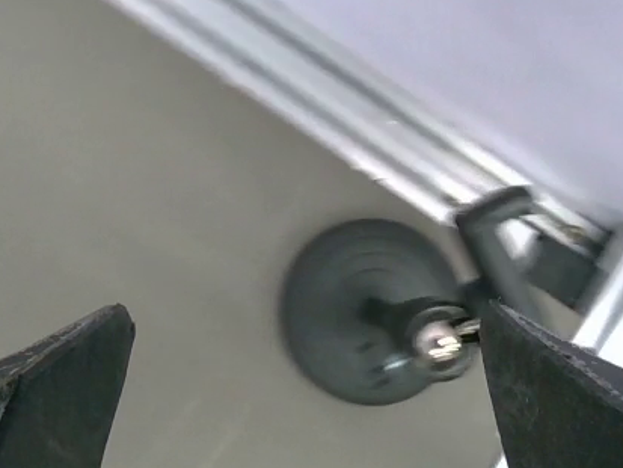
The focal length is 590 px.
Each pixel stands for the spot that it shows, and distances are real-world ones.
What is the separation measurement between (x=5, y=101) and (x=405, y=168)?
25.8 centimetres

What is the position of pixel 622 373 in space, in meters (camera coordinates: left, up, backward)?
(-0.053, -0.024, -0.099)

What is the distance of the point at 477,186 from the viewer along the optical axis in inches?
15.85

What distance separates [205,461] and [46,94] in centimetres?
24.9

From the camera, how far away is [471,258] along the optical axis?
191mm

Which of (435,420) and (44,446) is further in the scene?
(435,420)

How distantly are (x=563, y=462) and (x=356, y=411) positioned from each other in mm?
273

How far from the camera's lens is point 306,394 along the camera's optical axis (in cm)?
36.4

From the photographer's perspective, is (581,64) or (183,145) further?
(183,145)

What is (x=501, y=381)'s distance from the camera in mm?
133

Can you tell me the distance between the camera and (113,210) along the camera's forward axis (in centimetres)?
36.9

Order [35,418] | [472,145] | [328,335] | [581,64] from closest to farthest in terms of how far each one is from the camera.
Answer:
[35,418] < [581,64] < [328,335] < [472,145]

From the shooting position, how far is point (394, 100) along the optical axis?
415 millimetres

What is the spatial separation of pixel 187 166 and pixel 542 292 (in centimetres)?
23.9

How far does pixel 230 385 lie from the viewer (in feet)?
1.188

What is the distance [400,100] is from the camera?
0.416m

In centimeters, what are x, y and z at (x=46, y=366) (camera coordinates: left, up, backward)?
(4.6, -2.3, -10.3)

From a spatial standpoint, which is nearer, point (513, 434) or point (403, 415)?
point (513, 434)

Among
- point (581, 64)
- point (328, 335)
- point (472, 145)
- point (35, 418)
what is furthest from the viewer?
point (472, 145)

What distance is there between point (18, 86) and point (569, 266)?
377 millimetres

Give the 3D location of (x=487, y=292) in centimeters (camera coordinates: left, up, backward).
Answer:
(-5.7, -1.9, -19.1)

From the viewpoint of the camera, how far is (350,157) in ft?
1.243

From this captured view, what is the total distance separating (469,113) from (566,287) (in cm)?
13.3
